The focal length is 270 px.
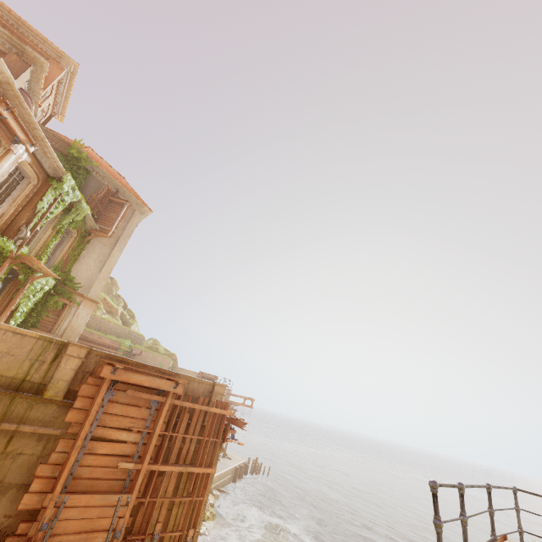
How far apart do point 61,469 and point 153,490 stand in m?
2.86

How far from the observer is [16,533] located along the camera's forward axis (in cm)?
635

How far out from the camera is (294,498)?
3158 centimetres

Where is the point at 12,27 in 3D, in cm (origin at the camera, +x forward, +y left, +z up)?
(1541, 1472, 1385)

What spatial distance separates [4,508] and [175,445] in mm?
4054

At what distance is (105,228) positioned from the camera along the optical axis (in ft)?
65.7

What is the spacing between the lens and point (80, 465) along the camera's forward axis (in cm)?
736

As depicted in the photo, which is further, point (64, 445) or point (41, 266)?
point (41, 266)

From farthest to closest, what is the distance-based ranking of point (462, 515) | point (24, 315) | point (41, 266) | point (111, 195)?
point (111, 195)
point (24, 315)
point (41, 266)
point (462, 515)

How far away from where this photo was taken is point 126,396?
8398 mm

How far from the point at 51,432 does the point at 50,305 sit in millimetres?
12613

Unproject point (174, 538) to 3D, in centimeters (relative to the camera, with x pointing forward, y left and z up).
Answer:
(867, 308, -855)

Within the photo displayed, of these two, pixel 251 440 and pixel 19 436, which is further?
pixel 251 440

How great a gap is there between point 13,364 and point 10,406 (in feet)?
3.26

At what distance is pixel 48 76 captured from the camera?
1617 cm

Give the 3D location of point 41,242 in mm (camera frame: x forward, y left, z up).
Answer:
(15133, 12792, 1584)

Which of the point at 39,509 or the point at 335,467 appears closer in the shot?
the point at 39,509

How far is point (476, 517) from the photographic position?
153ft

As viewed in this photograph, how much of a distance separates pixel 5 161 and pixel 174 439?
13.1 meters

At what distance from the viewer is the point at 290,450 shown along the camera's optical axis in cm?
7119

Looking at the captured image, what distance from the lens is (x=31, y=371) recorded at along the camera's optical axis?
23.7 ft

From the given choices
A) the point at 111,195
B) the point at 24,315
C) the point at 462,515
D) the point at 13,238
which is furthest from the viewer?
the point at 111,195

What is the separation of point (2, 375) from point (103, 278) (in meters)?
14.1
